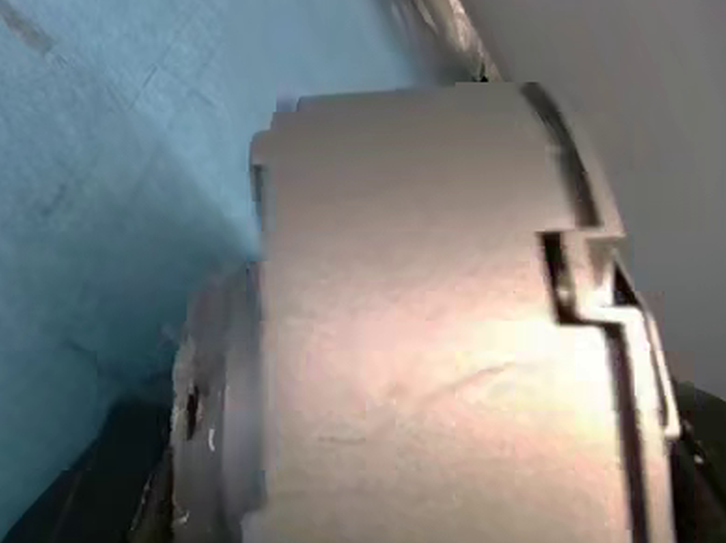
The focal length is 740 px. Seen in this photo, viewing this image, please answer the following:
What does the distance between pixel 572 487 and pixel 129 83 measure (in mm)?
100

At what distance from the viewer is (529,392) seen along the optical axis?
6.2 cm

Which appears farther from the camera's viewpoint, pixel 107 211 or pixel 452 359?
pixel 107 211

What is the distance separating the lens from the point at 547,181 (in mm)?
73

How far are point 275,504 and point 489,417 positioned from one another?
0.019 m

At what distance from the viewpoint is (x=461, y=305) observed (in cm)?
6.5

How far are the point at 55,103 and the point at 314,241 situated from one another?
60 mm

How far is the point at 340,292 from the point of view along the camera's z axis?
66 mm

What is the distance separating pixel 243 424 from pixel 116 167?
2.49 inches

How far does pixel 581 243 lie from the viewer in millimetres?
69

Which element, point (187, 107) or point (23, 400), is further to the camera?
point (187, 107)

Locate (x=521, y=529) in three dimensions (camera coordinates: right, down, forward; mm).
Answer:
(13, 21, 59)

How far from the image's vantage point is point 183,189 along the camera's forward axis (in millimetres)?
130

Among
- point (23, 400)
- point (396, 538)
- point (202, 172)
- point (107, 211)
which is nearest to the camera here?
point (396, 538)

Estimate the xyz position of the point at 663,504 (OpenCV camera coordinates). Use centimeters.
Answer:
(2.6, 2.0, 6.3)

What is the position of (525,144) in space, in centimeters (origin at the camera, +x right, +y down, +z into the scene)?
(1.6, -1.3, 7.6)

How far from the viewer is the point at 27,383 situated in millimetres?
84

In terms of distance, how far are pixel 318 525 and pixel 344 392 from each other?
1.1cm

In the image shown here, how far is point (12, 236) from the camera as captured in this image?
0.092m

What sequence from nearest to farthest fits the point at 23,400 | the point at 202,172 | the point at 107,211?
1. the point at 23,400
2. the point at 107,211
3. the point at 202,172

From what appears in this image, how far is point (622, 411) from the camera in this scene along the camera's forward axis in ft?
0.211

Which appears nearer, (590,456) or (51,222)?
(590,456)
